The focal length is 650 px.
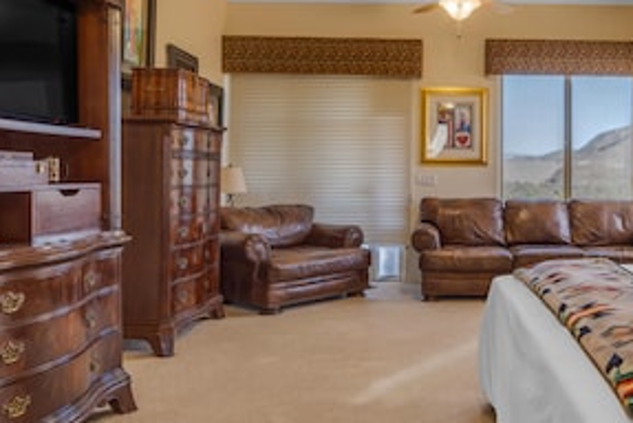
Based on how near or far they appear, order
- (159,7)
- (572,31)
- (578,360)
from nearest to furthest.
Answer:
(578,360)
(159,7)
(572,31)

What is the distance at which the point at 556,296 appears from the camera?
212 centimetres

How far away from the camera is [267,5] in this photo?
6.63m

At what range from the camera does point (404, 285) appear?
21.2ft

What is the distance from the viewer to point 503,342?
8.08 ft

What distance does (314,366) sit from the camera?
380 centimetres

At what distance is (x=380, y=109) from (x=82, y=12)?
12.4 feet

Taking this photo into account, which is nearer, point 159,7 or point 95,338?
point 95,338

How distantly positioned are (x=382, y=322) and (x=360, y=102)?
102 inches

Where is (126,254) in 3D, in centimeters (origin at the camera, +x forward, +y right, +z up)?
(430, -111, -25)

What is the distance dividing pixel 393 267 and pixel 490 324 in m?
3.78

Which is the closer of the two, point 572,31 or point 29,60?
point 29,60

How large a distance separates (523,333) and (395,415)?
106cm

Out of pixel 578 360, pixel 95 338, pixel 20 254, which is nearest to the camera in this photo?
pixel 578 360

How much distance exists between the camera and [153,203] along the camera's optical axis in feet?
14.2

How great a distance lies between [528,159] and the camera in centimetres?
643

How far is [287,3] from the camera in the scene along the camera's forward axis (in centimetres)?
659

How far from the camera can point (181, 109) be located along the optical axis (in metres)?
4.37

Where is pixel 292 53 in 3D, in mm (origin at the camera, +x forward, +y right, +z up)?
(6502, -202, 1563)

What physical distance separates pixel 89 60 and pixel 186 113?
1302 millimetres

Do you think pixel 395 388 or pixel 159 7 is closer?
pixel 395 388

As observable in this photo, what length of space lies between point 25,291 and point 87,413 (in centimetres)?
61

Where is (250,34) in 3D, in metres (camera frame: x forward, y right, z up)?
(6.66, -0.62, 1.79)
